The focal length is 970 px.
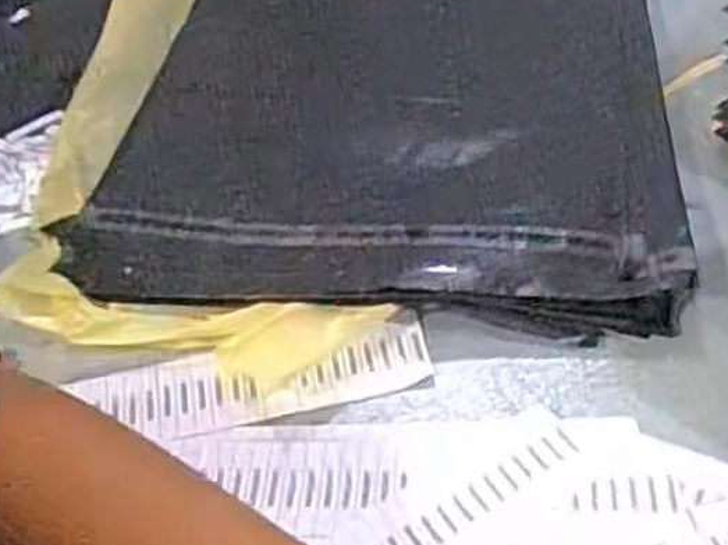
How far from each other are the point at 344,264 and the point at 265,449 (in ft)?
0.33

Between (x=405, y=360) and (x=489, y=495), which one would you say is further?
(x=405, y=360)

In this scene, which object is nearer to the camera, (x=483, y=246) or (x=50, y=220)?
(x=483, y=246)

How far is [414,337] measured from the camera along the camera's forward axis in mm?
465

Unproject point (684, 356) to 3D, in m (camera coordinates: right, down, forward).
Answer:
(0.148, 0.039, 0.443)

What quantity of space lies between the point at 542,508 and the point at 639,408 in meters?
0.06

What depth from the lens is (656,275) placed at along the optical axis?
0.44 m

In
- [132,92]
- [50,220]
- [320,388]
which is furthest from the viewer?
[132,92]

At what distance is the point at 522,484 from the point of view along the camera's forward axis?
0.41 meters

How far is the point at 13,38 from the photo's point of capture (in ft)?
2.32

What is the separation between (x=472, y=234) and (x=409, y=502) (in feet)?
0.46

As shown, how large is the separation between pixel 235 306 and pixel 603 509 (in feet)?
0.65

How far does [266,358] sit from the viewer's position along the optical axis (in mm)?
461

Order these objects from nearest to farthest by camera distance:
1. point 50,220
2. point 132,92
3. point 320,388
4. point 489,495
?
point 489,495 → point 320,388 → point 50,220 → point 132,92

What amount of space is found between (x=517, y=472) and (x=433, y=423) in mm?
44

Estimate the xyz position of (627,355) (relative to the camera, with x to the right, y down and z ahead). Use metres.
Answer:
(0.122, 0.038, 0.445)

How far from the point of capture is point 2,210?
576 millimetres

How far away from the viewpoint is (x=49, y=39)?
2.312 ft

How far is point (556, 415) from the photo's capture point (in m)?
0.42

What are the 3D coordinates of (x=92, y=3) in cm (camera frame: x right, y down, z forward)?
(-20.6, -20.6, 74.4)

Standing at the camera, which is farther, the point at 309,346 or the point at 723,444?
the point at 309,346

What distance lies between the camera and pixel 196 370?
470 mm

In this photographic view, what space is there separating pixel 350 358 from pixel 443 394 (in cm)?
4.8
